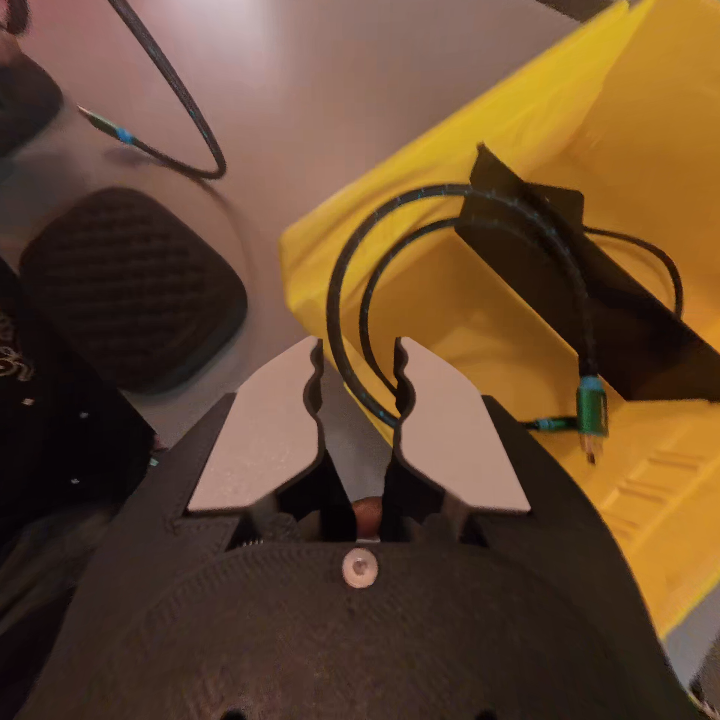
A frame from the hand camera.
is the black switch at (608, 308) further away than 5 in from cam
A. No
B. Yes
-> B
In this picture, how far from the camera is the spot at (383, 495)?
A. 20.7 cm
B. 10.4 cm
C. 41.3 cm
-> A
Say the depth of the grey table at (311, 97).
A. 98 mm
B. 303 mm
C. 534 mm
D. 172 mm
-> B
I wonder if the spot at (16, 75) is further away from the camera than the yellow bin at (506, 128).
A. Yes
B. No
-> A
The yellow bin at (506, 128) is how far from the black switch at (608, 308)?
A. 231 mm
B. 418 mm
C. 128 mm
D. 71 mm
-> C
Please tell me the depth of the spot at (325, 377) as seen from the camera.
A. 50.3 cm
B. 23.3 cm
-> B
